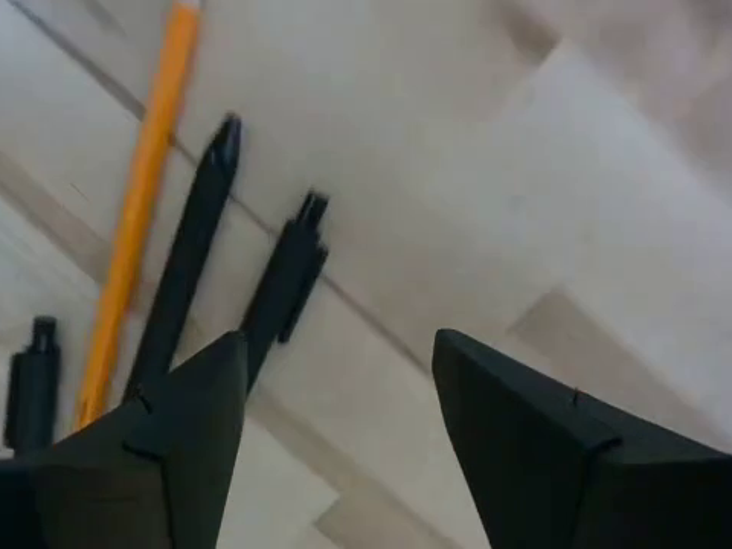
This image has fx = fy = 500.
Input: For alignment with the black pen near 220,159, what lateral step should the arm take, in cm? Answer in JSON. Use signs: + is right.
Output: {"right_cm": -3.4}
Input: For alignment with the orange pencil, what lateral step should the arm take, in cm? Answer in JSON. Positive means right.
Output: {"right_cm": -6.0}
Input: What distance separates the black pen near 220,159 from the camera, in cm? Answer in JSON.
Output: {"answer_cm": 13.6}
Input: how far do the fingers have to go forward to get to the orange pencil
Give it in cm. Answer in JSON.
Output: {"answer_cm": 4.1}
